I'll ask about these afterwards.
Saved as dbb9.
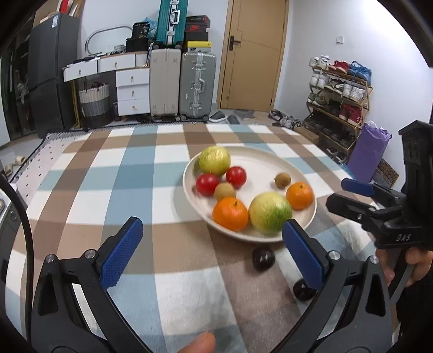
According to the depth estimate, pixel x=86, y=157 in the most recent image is 1.0 feet from the camera.
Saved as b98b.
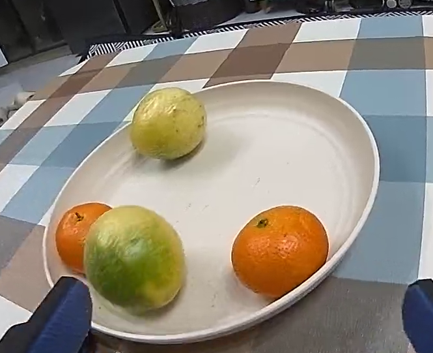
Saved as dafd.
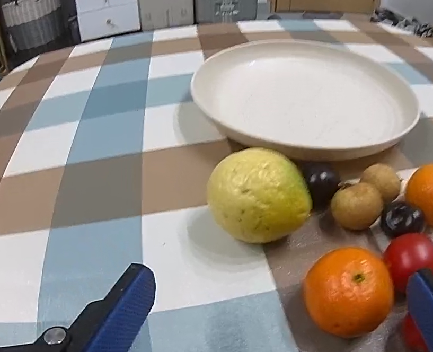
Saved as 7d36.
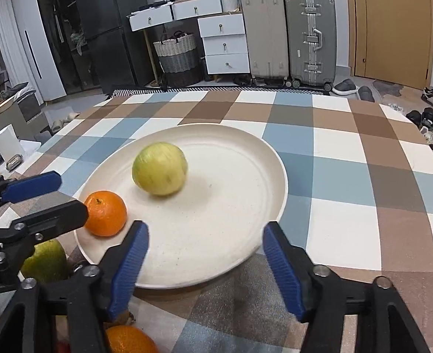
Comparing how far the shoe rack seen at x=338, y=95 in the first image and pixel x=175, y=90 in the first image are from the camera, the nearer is the shoe rack seen at x=338, y=95 in the first image.
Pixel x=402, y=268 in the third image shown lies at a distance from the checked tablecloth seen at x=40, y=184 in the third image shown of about 0.9 feet.
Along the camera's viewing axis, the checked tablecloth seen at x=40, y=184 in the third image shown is 0.8 feet out.
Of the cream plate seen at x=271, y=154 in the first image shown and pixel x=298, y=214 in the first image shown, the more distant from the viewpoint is the cream plate seen at x=271, y=154 in the first image shown.
